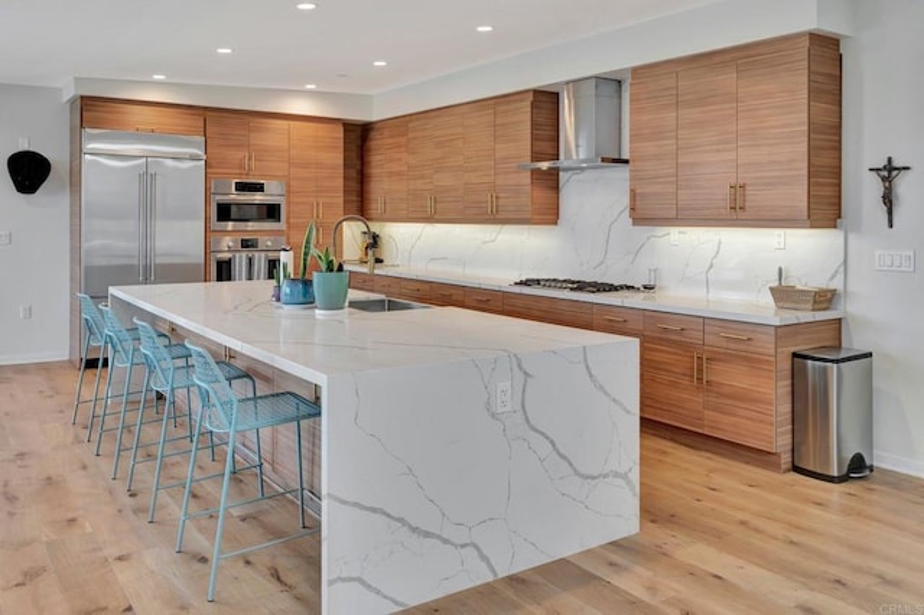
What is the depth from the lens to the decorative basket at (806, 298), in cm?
444.1
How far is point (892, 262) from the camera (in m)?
4.242
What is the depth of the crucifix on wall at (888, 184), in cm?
422.7
